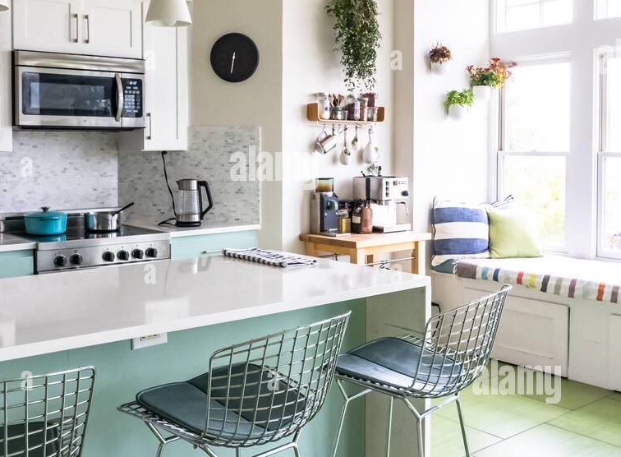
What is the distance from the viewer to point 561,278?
466 centimetres

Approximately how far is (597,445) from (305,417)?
83.8 inches

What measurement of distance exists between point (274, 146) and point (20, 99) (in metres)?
1.49

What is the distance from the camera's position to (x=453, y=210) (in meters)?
5.37

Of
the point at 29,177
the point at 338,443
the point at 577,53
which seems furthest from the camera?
the point at 577,53

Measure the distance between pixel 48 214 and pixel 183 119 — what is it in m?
1.08

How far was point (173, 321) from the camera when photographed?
6.94 feet

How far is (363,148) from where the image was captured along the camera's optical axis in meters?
5.16

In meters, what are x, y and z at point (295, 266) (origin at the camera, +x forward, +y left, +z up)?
(3.00, 0.06, -0.15)

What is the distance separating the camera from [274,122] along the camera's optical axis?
4.67 m

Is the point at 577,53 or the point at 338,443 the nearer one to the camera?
the point at 338,443

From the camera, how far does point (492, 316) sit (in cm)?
264

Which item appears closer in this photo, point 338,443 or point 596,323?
point 338,443

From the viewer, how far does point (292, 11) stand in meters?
4.67

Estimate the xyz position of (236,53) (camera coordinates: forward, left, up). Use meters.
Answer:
(4.67, 0.45, 1.07)

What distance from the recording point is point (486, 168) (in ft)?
19.2

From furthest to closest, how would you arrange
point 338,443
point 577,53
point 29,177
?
point 577,53 → point 29,177 → point 338,443

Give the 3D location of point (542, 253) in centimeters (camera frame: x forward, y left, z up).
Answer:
(541, -159, -17)

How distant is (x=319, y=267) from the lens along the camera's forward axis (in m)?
3.04

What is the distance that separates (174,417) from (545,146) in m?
4.20

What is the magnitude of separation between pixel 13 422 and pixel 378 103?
146 inches

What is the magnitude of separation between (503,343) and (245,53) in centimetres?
245
